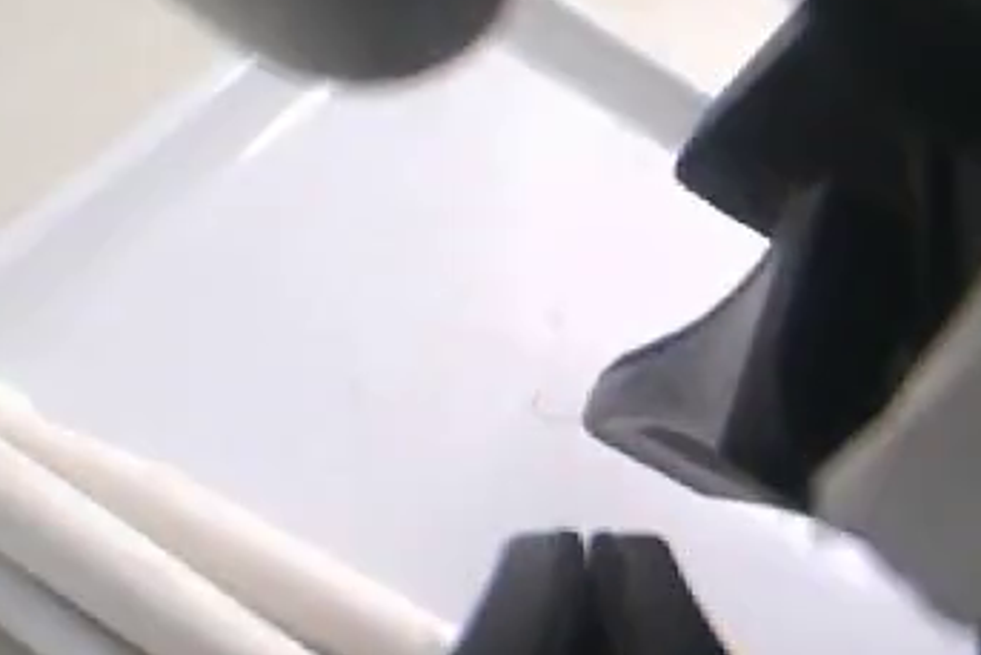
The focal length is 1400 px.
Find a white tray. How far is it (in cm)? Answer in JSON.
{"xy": [344, 304], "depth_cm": 30.6}
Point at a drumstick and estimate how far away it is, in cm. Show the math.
Position in the image: (353, 619)
Edges: (171, 554), (212, 489)
Size in pixels = sqrt((212 - 171)^2 + (554 - 489)^2) = 77 px
Real size ≈ 1.5 cm
Depth = focal length * real size / size in pixels = 1400 * 1.5 / 77 = 27.3 cm
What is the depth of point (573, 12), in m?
0.395
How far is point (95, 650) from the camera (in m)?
0.244
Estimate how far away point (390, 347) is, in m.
0.302
